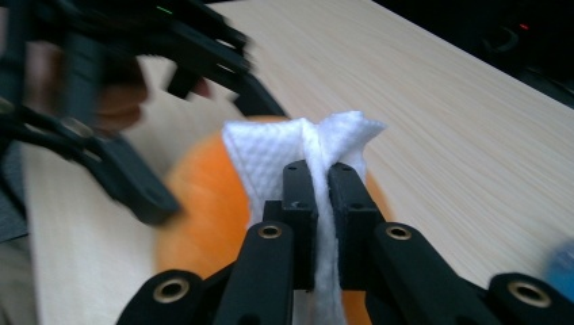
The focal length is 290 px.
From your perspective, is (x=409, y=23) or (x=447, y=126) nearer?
(x=447, y=126)

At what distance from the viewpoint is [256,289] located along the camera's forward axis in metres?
0.052

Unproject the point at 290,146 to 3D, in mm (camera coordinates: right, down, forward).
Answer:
(2, -6, 109)

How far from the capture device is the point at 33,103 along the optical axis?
0.121 metres

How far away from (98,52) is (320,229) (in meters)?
0.130

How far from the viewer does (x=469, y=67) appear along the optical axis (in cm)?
45.0

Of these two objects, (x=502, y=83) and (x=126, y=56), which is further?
(x=502, y=83)

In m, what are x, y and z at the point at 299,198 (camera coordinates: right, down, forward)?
(0.004, 0.009, 0.079)

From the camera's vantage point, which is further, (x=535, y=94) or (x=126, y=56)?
(x=535, y=94)

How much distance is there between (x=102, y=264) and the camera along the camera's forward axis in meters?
0.201

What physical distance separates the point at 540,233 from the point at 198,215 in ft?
0.959

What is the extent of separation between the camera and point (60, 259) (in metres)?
0.201

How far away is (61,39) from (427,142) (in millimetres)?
319

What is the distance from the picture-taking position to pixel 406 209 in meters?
0.256

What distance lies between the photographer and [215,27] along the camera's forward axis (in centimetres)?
18.6

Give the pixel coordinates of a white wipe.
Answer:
(305, 144)

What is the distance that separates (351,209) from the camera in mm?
74

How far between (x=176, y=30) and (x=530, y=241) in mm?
310
